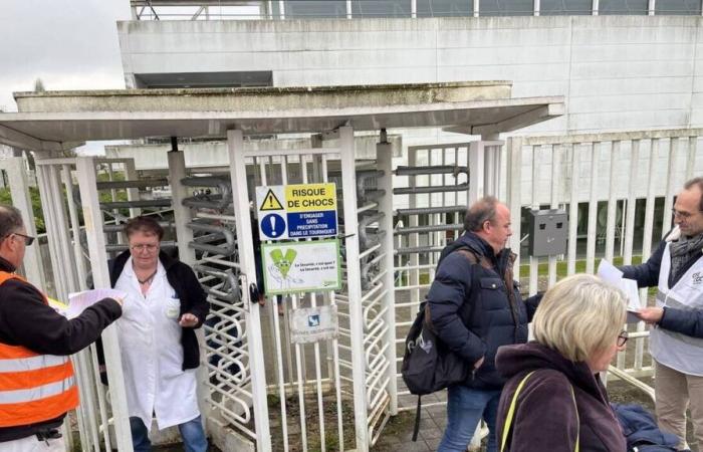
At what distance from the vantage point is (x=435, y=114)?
8.18ft

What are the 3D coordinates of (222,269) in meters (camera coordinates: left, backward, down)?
(0.97, -3.27, 0.33)

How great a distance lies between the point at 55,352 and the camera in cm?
192

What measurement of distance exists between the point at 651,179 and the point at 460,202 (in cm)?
389

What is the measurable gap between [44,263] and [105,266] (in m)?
1.35

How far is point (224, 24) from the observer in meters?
12.8

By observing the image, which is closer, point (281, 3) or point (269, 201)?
point (269, 201)

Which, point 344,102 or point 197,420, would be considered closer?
point 344,102

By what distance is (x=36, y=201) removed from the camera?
8.38m

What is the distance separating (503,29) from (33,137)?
13.6 m

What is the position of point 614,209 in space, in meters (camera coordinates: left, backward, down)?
(-2.07, -3.41, -0.13)

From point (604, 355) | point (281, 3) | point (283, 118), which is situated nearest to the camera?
point (604, 355)

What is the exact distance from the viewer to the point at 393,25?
42.4 feet

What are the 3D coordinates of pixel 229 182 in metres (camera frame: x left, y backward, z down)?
(0.75, -2.66, -0.27)

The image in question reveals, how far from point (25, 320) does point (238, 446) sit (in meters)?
1.72

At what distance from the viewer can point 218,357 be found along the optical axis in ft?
11.7

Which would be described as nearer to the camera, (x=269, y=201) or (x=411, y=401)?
(x=269, y=201)

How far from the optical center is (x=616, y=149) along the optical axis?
321cm

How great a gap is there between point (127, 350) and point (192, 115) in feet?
4.73

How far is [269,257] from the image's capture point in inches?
101

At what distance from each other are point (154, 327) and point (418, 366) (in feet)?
5.01

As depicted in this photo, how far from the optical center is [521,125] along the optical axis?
2734 mm

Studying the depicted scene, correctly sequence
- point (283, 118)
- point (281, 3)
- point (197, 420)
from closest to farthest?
point (283, 118) < point (197, 420) < point (281, 3)
